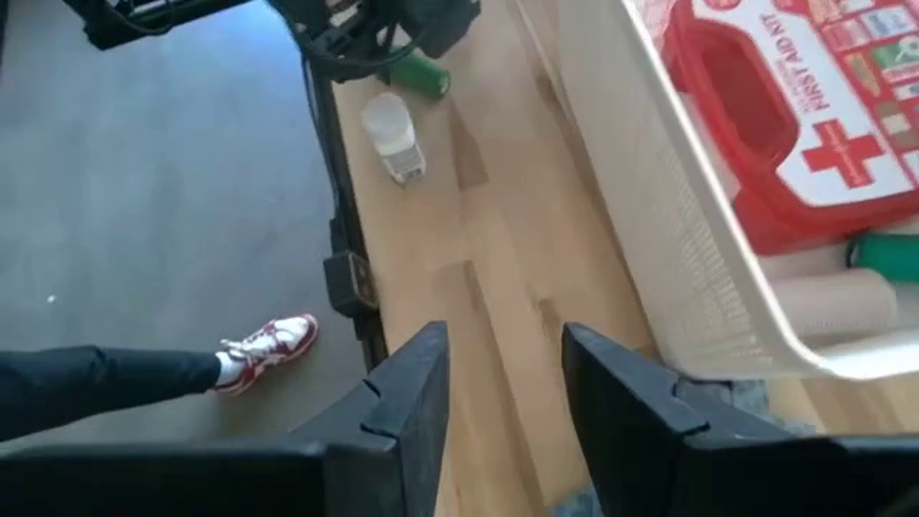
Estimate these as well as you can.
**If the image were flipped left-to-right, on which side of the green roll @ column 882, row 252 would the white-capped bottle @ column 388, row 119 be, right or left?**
right

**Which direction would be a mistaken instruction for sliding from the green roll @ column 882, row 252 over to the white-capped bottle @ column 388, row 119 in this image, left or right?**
right

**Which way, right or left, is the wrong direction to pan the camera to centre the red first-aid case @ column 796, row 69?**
left

